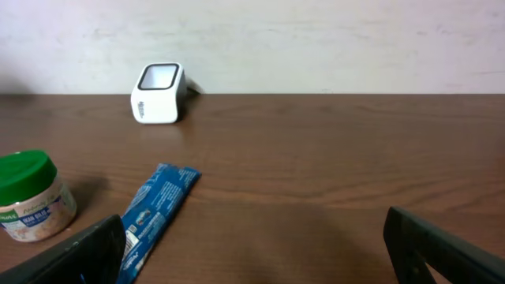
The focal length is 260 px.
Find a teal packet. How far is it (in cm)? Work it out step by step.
Pixel: (156, 202)
Edges: (127, 208), (163, 231)
Span in the image = sqrt((163 - 127)^2 + (231 - 208)^2) = 43 px
Actual span ≈ 4.5 cm
Distance = focal length * actual span / span in the image = 260 * 4.5 / 43 = 27.2 cm
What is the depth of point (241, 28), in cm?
52.1
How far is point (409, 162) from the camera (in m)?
0.364
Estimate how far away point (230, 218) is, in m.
0.295
